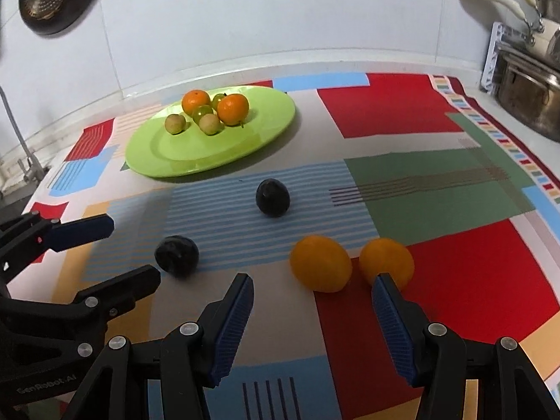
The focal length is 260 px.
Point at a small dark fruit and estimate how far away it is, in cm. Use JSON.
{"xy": [272, 197], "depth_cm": 18.5}
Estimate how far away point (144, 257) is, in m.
0.17
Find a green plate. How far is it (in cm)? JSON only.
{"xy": [155, 153], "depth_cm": 25.7}
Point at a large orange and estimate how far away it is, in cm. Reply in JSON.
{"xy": [380, 256], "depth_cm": 14.2}
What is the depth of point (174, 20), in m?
0.28
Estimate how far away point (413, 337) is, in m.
0.07
